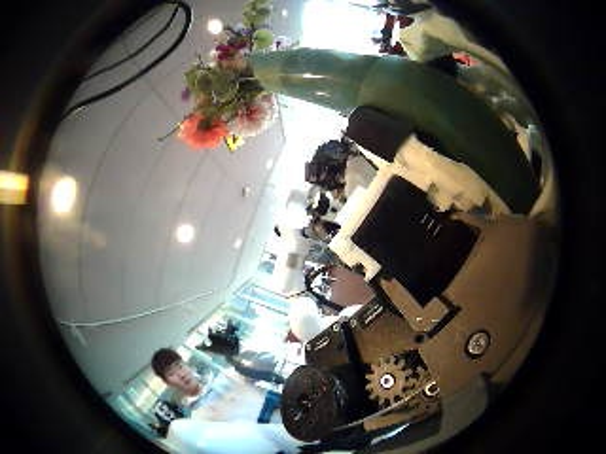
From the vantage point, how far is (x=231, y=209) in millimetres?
2444

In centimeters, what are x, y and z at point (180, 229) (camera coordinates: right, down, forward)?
(-143.8, 7.6, 143.0)

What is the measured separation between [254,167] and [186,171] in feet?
5.358

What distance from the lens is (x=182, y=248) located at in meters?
1.506

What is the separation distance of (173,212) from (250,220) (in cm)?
205.3

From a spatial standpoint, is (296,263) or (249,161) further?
(249,161)

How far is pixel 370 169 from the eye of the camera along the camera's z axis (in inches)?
7.19

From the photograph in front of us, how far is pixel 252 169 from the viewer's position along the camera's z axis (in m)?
2.745

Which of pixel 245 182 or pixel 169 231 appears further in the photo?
pixel 245 182

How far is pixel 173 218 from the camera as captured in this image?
1.288 m

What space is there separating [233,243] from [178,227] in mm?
1448

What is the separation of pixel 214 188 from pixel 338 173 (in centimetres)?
215.6

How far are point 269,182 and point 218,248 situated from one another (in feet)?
7.105

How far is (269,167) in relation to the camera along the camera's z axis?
348.0 cm

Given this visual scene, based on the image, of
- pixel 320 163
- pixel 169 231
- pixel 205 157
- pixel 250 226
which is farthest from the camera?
pixel 250 226

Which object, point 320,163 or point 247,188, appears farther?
point 247,188

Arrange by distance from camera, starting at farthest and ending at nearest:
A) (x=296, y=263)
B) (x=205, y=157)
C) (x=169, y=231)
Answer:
(x=205, y=157) → (x=169, y=231) → (x=296, y=263)

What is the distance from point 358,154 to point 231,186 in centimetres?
246.7

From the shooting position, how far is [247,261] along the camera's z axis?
365.0cm

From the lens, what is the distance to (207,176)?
165.9 cm

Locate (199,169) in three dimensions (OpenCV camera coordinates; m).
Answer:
(-1.234, -0.679, 1.492)

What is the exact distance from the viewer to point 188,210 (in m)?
1.494

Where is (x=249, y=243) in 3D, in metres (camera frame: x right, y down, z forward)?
(-1.268, 0.497, 3.515)
